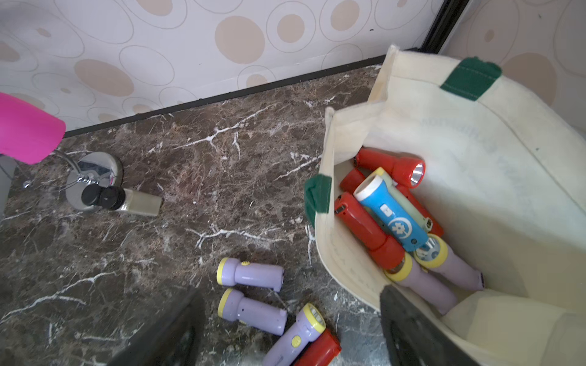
Relative to the gripper's fingertips, the more distant of the blue flashlight seen at (371, 193) and the lilac flashlight seen at (235, 272) is the lilac flashlight.
The bag seen at (501, 191), compared to the lilac flashlight seen at (235, 272), appears on the right side in the image.
Looking at the image, the bag seen at (501, 191) is positioned relative to the lilac flashlight seen at (235, 272) in this vertical direction: up.
Pushing the bag seen at (501, 191) to the lilac flashlight seen at (235, 272) moves it, in depth from the camera, farther
